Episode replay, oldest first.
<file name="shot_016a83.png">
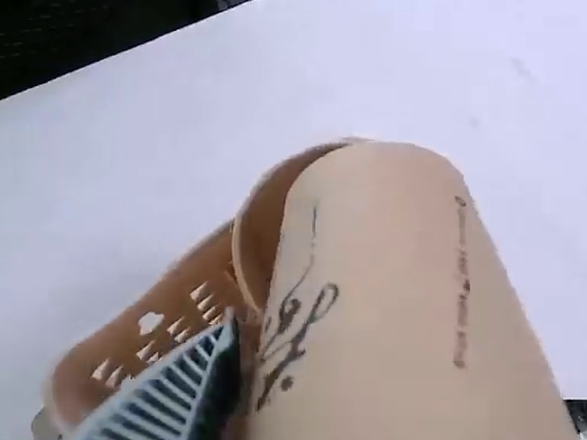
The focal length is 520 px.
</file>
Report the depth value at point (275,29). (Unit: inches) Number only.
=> 15
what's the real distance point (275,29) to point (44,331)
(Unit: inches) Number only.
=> 10
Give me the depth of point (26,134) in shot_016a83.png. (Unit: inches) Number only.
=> 14
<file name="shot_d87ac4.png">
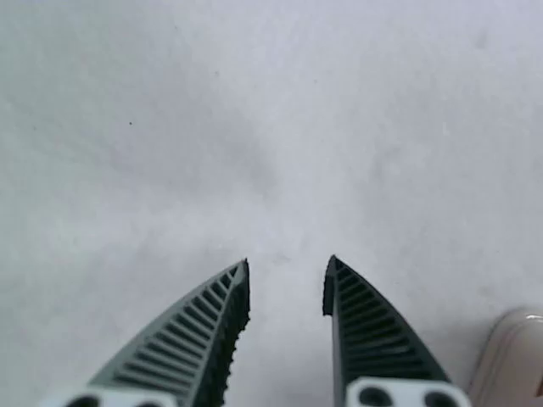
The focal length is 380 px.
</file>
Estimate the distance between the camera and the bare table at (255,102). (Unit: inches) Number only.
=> 6
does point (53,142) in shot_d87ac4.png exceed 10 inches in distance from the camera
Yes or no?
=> No.
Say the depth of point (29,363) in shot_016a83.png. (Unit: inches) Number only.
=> 12
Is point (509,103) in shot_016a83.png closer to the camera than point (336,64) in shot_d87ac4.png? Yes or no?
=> No.
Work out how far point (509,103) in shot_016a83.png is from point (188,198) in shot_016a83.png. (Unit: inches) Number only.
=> 9
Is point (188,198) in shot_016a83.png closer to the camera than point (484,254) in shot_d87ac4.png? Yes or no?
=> No.
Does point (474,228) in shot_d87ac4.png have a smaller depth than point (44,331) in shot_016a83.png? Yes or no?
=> Yes.
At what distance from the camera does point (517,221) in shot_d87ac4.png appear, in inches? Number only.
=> 6
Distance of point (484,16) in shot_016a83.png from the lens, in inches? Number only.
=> 16
